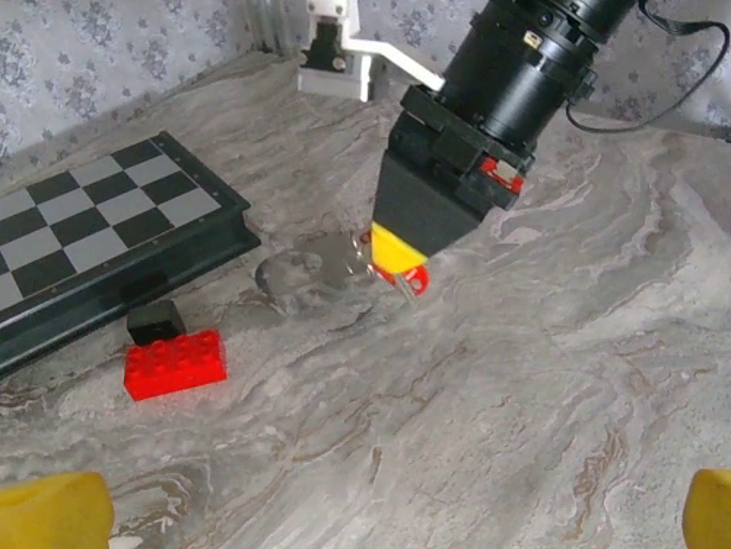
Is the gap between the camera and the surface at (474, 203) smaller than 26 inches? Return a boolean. True
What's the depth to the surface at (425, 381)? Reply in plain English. The range from the camera to the surface at (425, 381) is 375 millimeters.
